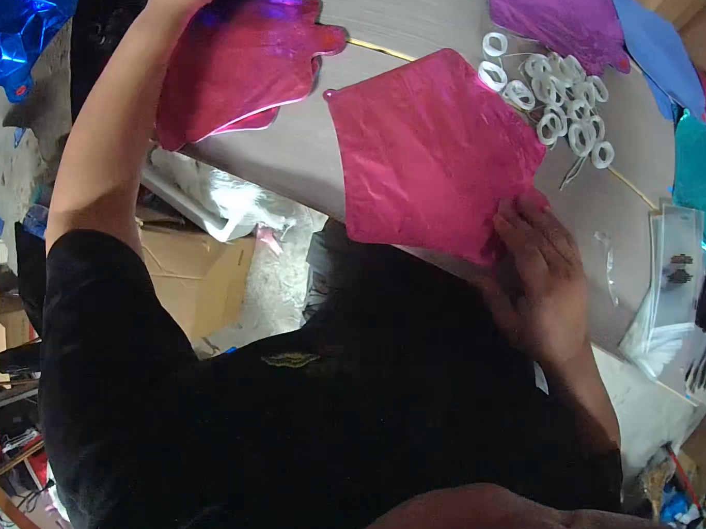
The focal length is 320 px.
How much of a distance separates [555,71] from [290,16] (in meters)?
0.34

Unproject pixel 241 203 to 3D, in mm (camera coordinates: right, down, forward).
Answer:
(-241, -132, 653)

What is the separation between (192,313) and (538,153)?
2.444 ft

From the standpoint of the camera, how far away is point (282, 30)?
0.31 metres

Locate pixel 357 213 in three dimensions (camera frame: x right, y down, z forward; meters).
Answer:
(0.005, -0.052, 0.324)

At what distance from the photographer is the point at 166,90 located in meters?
0.32

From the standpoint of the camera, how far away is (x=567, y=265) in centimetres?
25.2

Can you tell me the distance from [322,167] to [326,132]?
0.129 feet

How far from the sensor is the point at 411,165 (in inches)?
12.31

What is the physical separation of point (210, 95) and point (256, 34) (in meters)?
0.10

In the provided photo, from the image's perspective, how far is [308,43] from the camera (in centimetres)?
30.3

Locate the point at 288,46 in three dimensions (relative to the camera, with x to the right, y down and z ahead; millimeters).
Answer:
(-69, -257, 304)

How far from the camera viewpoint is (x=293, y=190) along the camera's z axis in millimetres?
327

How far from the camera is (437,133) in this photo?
1.011ft

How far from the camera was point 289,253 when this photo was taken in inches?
44.00

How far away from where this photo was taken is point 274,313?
1.13 meters

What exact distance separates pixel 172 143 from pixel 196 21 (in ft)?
0.66
